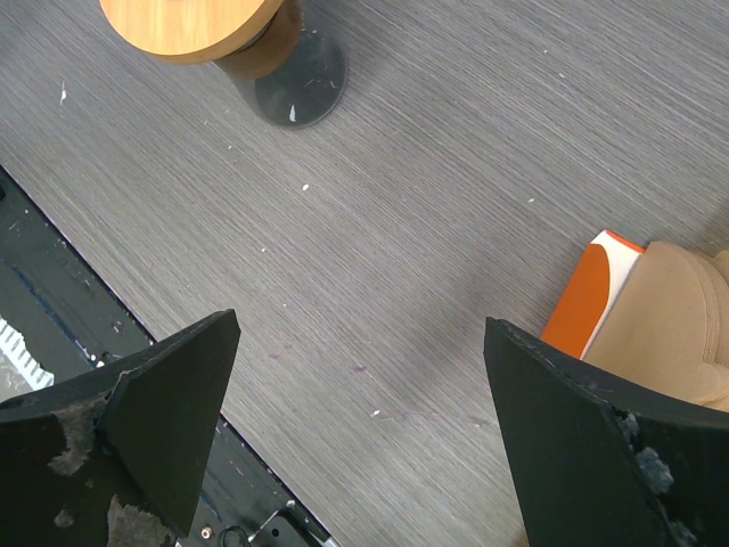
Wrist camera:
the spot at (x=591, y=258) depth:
28.0 cm
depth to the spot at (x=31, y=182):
43.8 cm
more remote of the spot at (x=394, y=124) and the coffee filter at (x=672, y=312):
the spot at (x=394, y=124)
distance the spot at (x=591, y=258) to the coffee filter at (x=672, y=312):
6.3 cm
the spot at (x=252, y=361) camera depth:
36.7 cm
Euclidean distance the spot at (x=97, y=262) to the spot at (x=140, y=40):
24.9 cm
